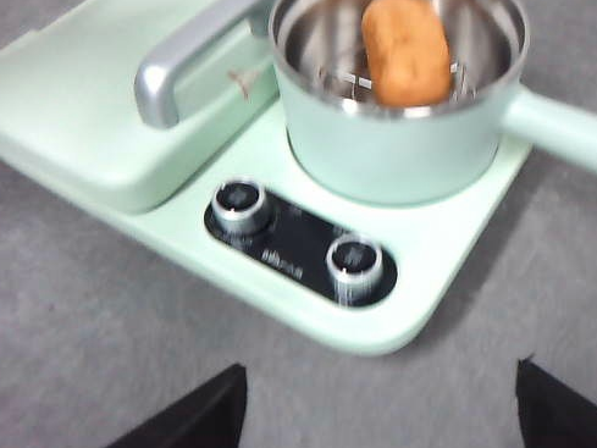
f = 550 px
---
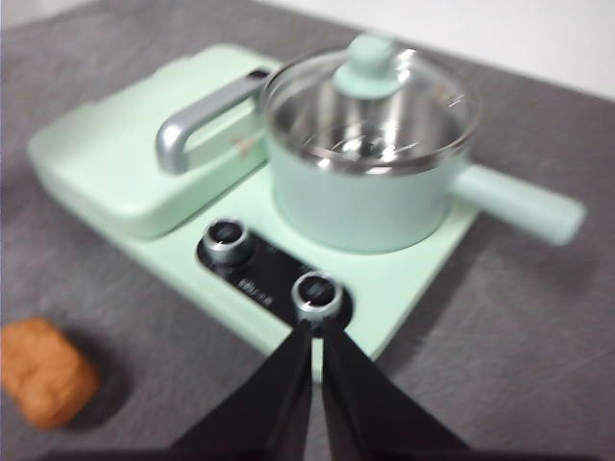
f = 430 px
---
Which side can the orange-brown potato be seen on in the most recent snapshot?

left

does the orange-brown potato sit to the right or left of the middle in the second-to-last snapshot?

right

